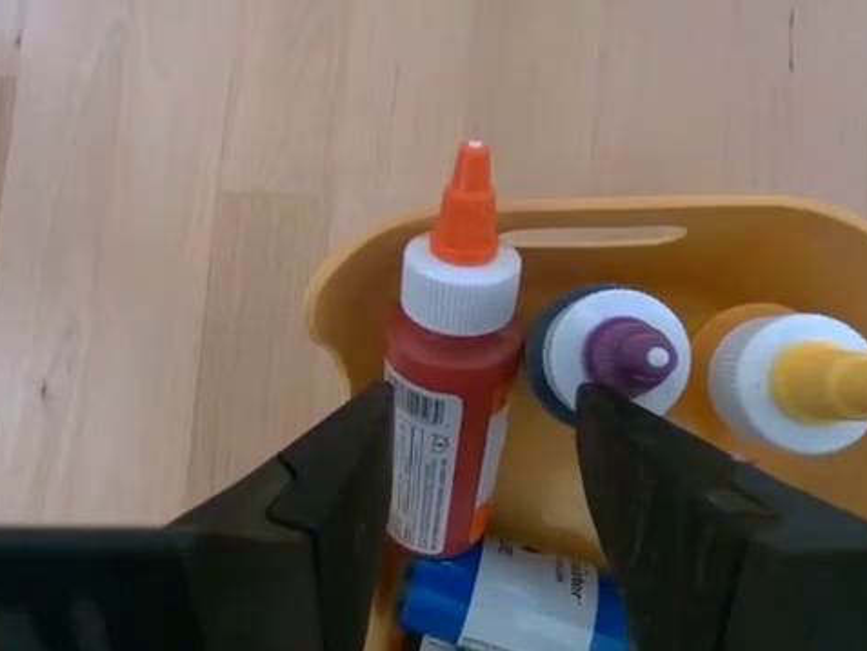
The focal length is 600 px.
Input: Camera-to-orange-yellow tray at pixel x=862, y=237 range in centimeters?
Output: About 13 cm.
Input: Which way should you move, and how far in each direction, so you point directly at the orange-yellow tray at pixel x=862, y=237 in centimeters?
Output: 9 cm right and 3 cm up.
